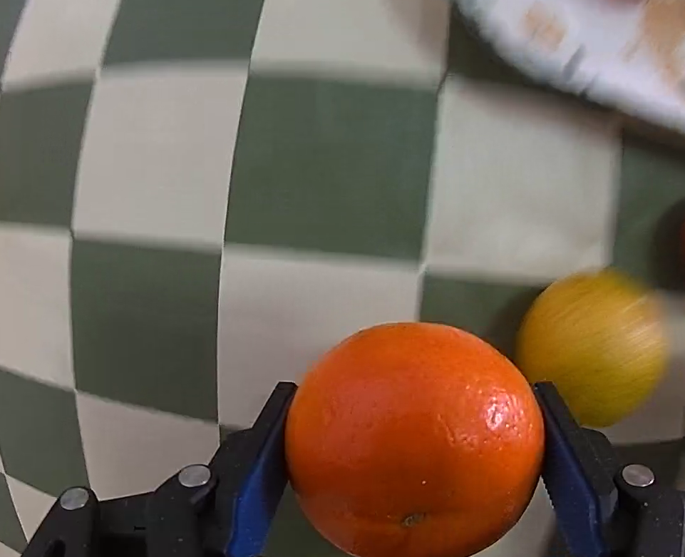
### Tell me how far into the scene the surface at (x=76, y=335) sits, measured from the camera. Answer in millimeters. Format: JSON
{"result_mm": 180}

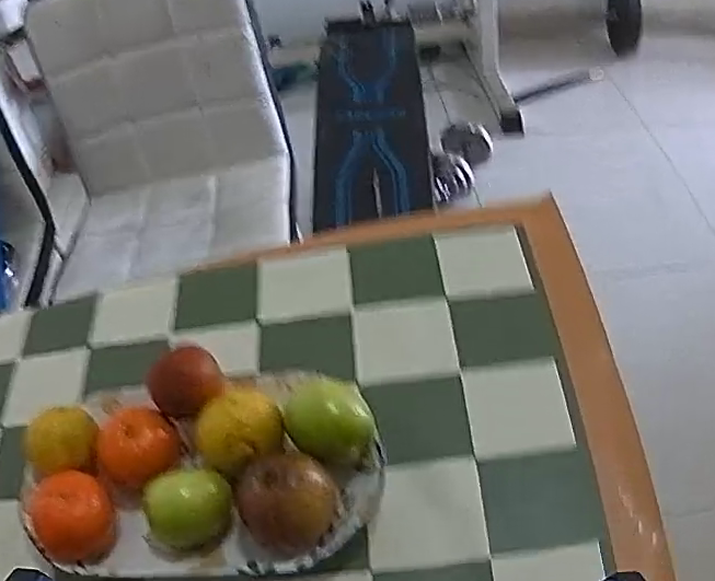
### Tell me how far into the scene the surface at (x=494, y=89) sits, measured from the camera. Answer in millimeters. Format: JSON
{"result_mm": 1966}

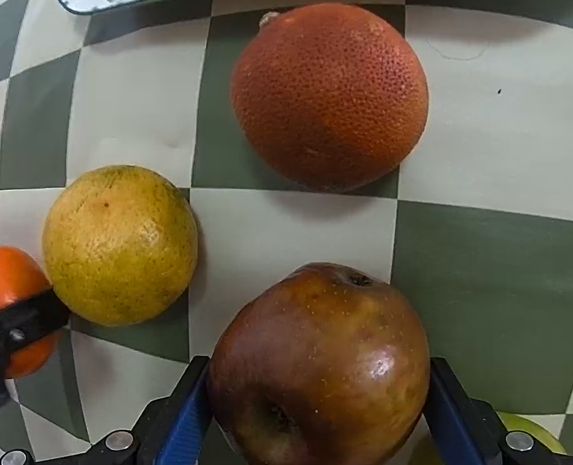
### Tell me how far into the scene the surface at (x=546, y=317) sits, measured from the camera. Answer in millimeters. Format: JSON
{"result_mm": 111}

